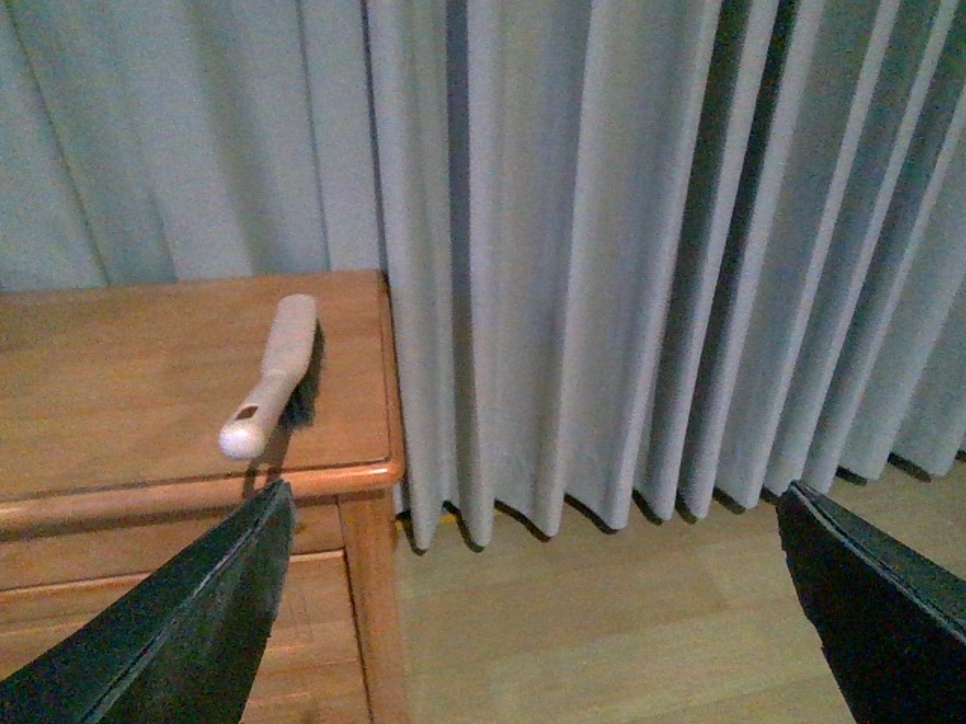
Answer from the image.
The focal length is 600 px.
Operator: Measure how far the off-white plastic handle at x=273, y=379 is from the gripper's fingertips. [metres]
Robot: 0.374
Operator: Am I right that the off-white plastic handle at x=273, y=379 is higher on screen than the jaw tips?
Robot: yes
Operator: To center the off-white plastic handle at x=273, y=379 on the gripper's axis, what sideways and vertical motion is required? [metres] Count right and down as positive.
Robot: [-0.162, 0.156]
